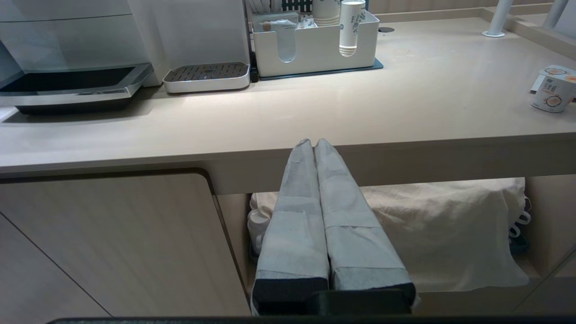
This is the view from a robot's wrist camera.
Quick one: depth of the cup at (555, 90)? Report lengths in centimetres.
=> 49.2 cm
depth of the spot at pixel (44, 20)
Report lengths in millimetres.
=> 588 mm
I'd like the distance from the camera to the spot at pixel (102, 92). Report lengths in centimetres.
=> 56.0 cm
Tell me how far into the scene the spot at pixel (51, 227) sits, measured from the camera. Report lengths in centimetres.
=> 60.5 cm
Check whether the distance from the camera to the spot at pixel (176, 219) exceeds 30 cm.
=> yes
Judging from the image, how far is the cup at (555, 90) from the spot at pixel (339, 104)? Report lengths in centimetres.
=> 36.1 cm
